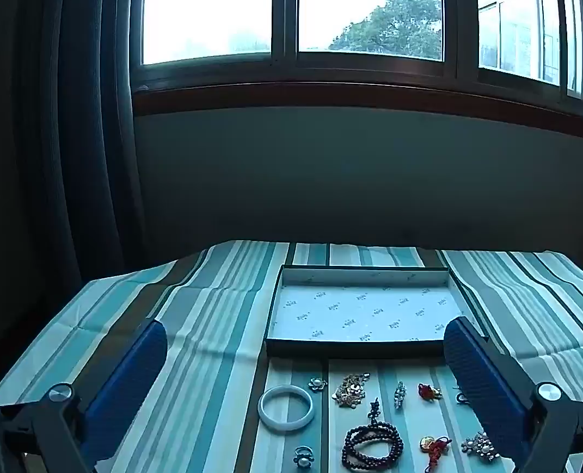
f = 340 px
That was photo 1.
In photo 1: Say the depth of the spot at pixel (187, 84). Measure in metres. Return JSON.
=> {"value_m": 0.933}
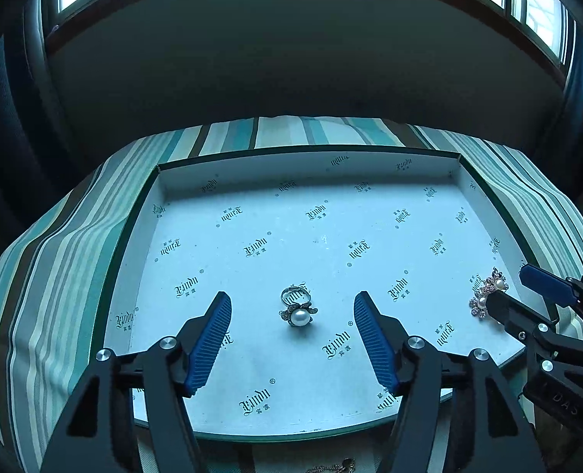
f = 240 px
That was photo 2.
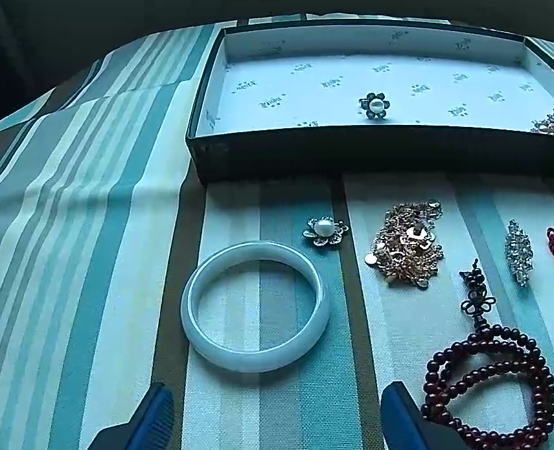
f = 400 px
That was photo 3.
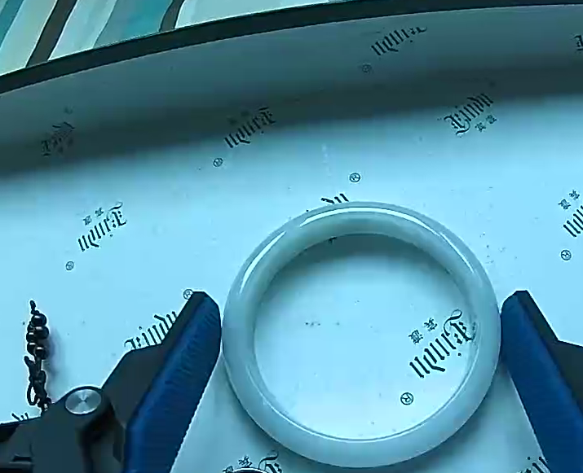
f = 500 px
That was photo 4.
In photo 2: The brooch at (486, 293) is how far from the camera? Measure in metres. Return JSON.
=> {"value_m": 0.132}
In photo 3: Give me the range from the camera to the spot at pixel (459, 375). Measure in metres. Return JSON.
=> {"value_m": 0.149}
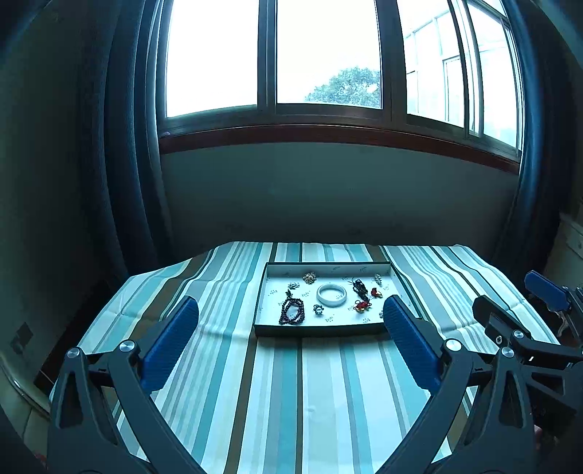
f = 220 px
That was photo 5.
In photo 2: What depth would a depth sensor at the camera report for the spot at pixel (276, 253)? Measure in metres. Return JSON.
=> {"value_m": 0.173}
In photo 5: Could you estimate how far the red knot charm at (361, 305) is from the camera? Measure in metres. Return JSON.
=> {"value_m": 0.443}
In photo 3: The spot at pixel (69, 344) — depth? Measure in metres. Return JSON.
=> {"value_m": 0.177}
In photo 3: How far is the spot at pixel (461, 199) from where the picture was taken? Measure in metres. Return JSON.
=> {"value_m": 0.223}
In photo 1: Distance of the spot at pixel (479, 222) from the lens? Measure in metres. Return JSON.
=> {"value_m": 0.986}
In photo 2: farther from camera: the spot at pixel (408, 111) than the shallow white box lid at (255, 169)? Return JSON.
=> {"value": true}
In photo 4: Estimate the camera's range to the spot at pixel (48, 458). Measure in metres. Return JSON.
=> {"value_m": 0.067}
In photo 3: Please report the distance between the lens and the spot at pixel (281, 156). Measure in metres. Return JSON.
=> {"value_m": 0.234}
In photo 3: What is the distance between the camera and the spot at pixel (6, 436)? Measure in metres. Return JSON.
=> {"value_m": 0.141}
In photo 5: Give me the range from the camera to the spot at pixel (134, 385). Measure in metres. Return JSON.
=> {"value_m": 0.047}
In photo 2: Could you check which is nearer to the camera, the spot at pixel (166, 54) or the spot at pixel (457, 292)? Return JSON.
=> {"value": "spot at pixel (457, 292)"}
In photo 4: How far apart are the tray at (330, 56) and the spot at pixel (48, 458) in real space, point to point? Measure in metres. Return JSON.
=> {"value_m": 0.133}
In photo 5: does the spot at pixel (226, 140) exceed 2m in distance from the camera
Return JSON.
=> {"value": false}
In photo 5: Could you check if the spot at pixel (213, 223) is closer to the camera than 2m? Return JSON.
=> {"value": true}
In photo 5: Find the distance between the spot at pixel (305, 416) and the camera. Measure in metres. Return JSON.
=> {"value_m": 0.245}
